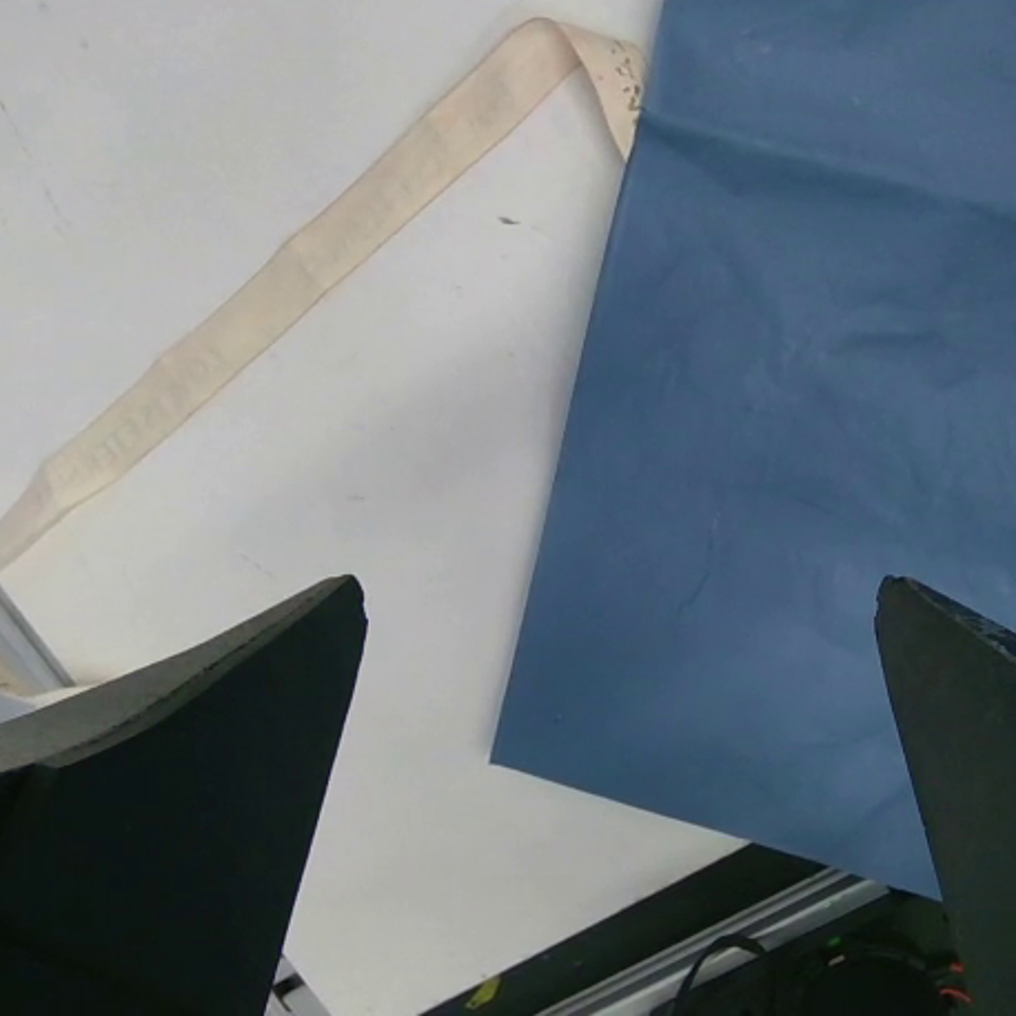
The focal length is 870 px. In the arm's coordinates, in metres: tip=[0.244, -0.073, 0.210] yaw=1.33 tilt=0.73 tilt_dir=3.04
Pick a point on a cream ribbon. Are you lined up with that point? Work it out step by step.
Cream ribbon: pixel (540, 52)
Where the gripper would land, going straight down: (695, 472)
Error right in the picture ≈ -0.057 m
Error up in the picture ≈ 0.151 m
Picture right, in the arm's axes = (cos(yaw), sin(yaw)) = (cos(1.33), sin(1.33)) = (0.238, 0.971)
Picture up, in the arm's axes = (-sin(yaw), cos(yaw)) = (-0.971, 0.238)
Move = error right × picture right + error up × picture up = -0.057 × (0.238, 0.971) + 0.151 × (-0.971, 0.238) = (-0.160, -0.019) m
New position = tip + move = (0.244, -0.073) + (-0.160, -0.019) = (0.084, -0.092) m
Distance to move = √((-0.160)² + (-0.019)²) = 0.161 m
Lined up (within 0.02 m)? 0.161 ≥ 0.02, so no
